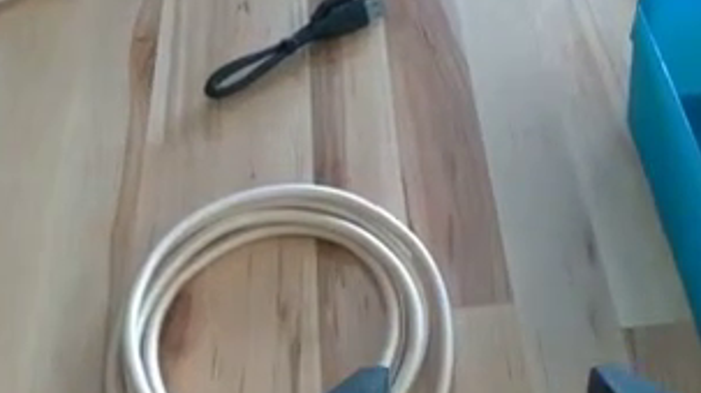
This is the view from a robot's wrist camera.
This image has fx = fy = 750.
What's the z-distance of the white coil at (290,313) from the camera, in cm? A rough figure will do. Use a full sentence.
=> The photo places the white coil at (290,313) at a depth of 34 cm.
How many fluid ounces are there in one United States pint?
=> 16 fluid ounces
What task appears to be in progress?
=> Possibly picking up or sorting cables
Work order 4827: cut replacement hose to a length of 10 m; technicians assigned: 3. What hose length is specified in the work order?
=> The work order specifies a hose length of 10 m.
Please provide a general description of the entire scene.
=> A pale, shiny coil of cable or tubing lies in the foreground, with a short black cable looped behind it. Part of a bright blue container is visible at the right edge. Dark tips, probably those of a gripper, appear at the bottom of the view.
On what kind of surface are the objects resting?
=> The objects are resting on a wooden surface made up of light and darker brown strips.
